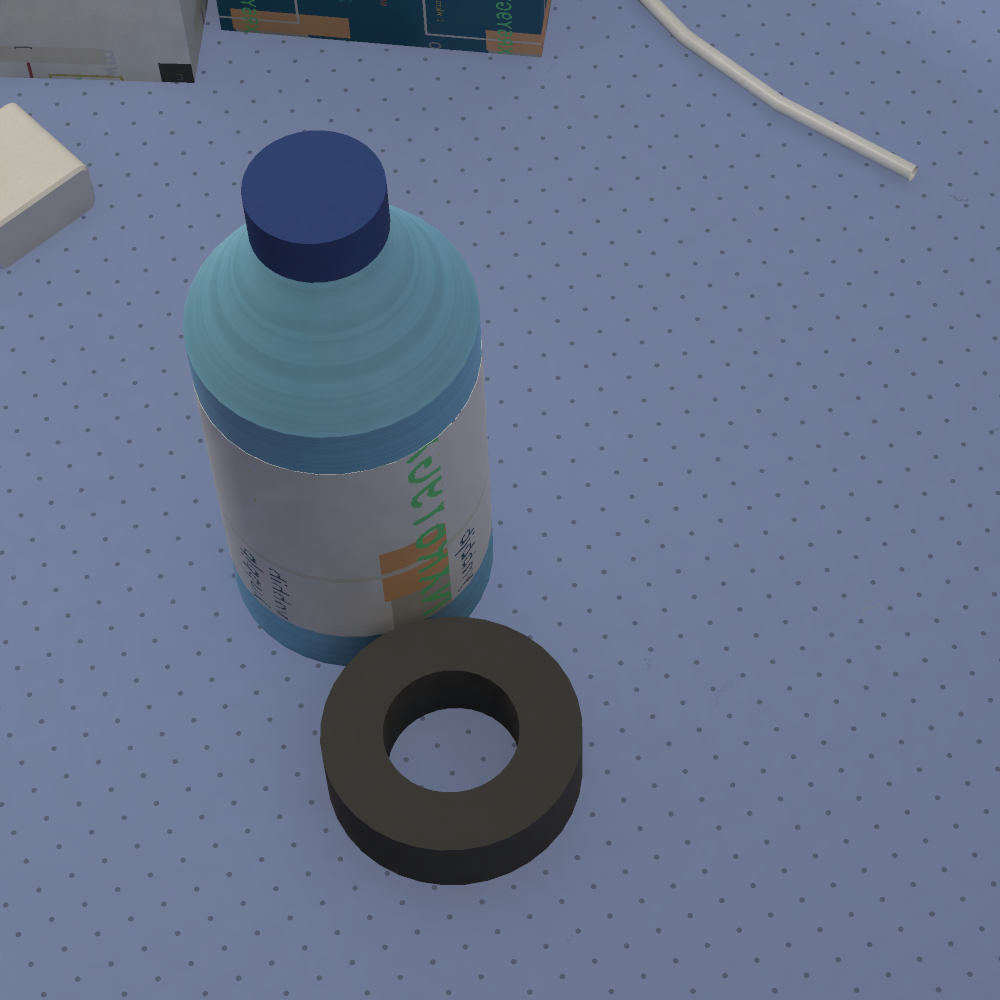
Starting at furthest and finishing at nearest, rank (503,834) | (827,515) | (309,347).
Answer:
1. (827,515)
2. (503,834)
3. (309,347)

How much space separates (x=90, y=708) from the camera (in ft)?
2.139

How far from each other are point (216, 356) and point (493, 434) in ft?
0.431

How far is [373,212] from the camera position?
1.795 feet

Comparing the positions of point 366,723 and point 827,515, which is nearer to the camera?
point 366,723

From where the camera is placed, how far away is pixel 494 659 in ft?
2.081

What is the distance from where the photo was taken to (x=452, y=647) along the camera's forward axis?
0.636 meters

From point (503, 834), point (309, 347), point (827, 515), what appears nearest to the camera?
point (309, 347)

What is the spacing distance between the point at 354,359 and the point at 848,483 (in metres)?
0.168

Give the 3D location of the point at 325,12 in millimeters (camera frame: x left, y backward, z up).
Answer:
(49, -756, 137)

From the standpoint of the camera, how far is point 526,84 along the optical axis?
755mm

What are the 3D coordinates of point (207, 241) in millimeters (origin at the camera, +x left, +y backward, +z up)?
(79, -728, 70)

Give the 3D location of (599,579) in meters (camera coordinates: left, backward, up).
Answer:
(-0.025, -0.668, -0.020)

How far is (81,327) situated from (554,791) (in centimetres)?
19.4

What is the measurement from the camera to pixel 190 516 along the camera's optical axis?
681mm

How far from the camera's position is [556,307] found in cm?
71.3

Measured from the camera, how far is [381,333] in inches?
22.25

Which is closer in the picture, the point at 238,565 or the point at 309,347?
the point at 309,347

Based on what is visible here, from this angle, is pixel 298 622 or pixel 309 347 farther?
pixel 298 622

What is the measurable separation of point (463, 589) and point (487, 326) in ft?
0.299

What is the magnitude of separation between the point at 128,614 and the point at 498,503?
97 millimetres

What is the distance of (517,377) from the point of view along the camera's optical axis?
2.300 feet
